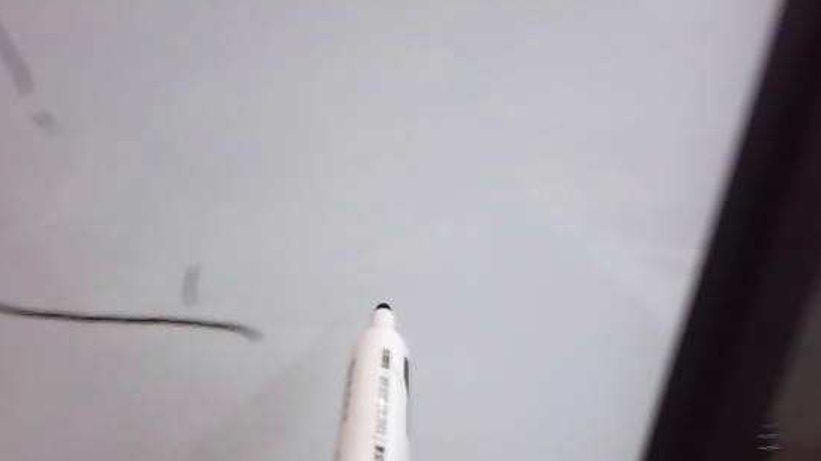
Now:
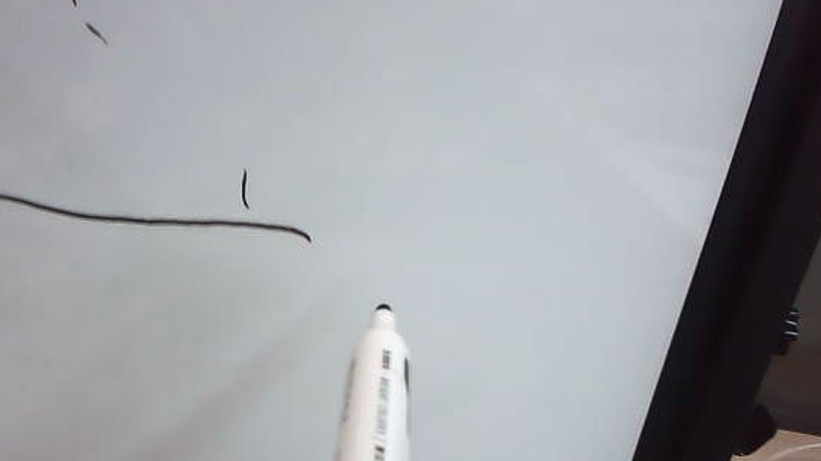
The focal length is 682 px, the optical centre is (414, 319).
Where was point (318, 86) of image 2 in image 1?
[266, 180]
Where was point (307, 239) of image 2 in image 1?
[250, 337]
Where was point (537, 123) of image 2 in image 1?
[492, 221]
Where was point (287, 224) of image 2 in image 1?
[232, 322]
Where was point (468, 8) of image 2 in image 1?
[419, 106]
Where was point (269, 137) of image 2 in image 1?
[215, 231]
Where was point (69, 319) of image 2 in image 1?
out of view
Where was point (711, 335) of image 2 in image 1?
[683, 446]
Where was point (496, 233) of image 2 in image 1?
[452, 333]
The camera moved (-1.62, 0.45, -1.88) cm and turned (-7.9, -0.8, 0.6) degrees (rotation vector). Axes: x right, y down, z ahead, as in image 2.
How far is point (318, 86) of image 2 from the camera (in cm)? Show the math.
In image 1: (266, 180)
Lens distortion: small
With the camera's turn undone = (266, 180) rotated by (7.9, 0.8, -0.6) degrees = (268, 81)
Parallax in x = 268 - 318 = -50 px
Pixels from centre = 268 - 414 = -146 px
Depth = (focal length × move right - pixels from centre × move ahead) / parallax = (682 × (-1.62) - (-146) × (-1.88)) / (-50) = (-1104.84 - 274.48) / (-50) = -1379.32 / (-50) = 27.6 cm
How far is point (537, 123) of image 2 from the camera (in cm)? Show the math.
In image 1: (492, 221)
Lens distortion: small
With the camera's turn undone = (492, 221) rotated by (7.9, 0.8, -0.6) degrees = (503, 121)
Parallax in x = 503 - 537 = -34 px
Pixels from centre = 503 - 414 = 89 px
Depth = (focal length × move right - pixels from centre × move ahead) / parallax = (682 × (-1.62) - 89 × (-1.88)) / (-34) = (-1104.84 - (-167.32)) / (-34) = -937.52 / (-34) = 27.6 cm
